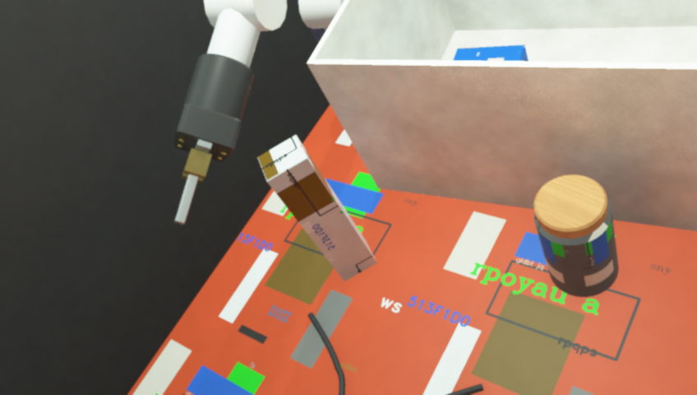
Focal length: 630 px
distance from camera to the box near <316, 207>? Reply in plain English. The depth at the box near <316, 207> is 65.1 centimetres.
Is it the case that the surface at <613, 214> is closer to the camera than the surface at <632, 72>? (Y/N) N
From where this photo was taken, how far away is the surface at <586, 122>? Reply in plain English. The camera sees the surface at <586, 122> at a depth of 56.0 centimetres.
Estimate the true distance between the jar near <577, 234> and the surface at <228, 80>. Reply in plain English. Going straight from the jar near <577, 234> to the surface at <228, 80> covers 35.6 centimetres.
What's the camera's distance to the jar near <577, 234>? Reply in plain English. Seen from the camera, the jar near <577, 234> lies at a depth of 54.1 centimetres.
Estimate depth: the surface at <228, 80>. Reply in plain English. The surface at <228, 80> appears at a camera distance of 61.9 centimetres.
